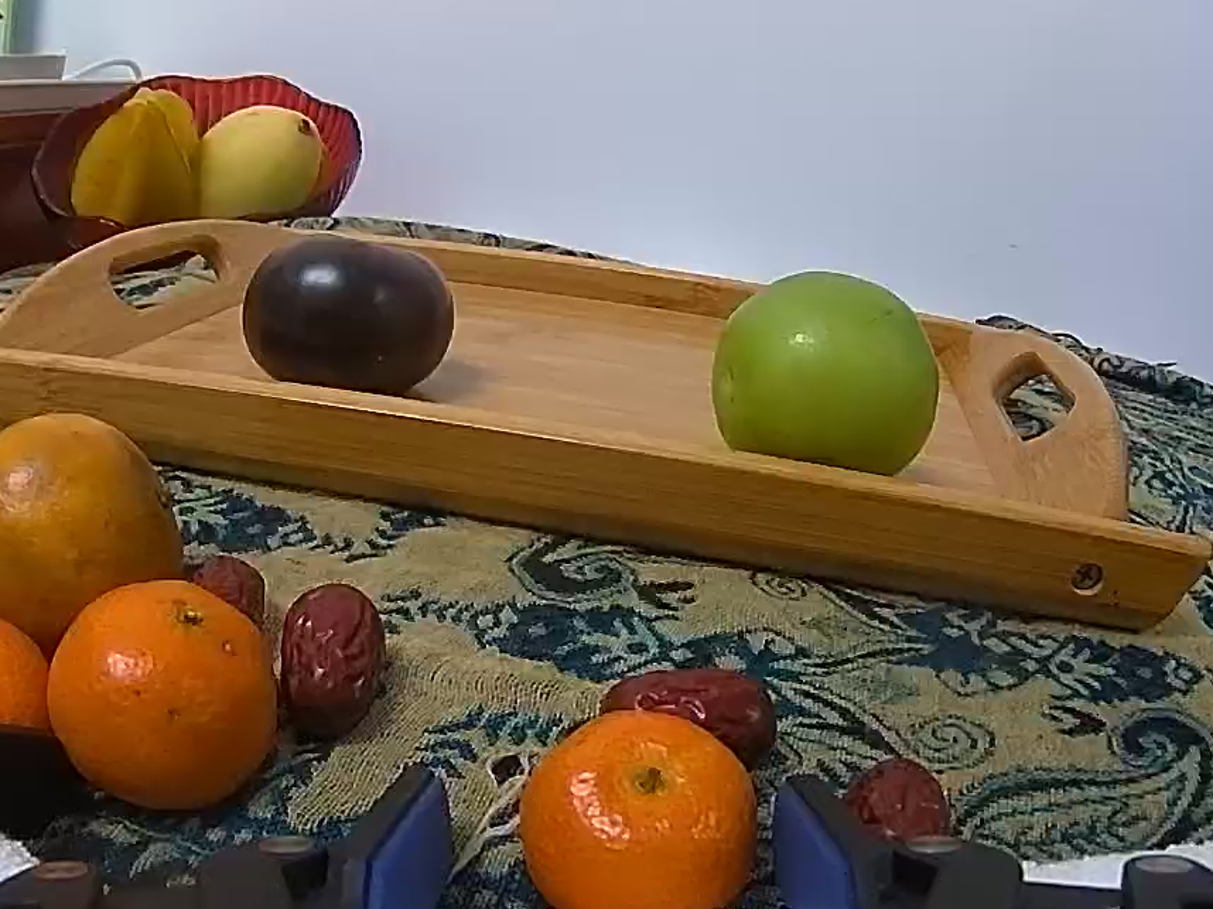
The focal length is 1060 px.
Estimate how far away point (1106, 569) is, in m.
0.24
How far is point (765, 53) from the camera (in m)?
0.73
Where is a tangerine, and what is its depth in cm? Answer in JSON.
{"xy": [163, 689], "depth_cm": 16.1}
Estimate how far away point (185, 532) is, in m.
0.26
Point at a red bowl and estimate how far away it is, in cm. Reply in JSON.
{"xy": [75, 224], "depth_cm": 57.0}
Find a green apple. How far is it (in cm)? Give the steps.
Position in the image: (822, 369)
Endpoints: (717, 349), (937, 387)
Size in pixels = √((937 − 717)² + (387 − 349)²) = 223 px
True size ≈ 5.8 cm
Distance = focal length × true size / size in pixels = 1060 × 5.8 / 223 = 27.6 cm
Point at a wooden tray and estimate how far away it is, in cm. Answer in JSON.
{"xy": [594, 364], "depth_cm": 38.2}
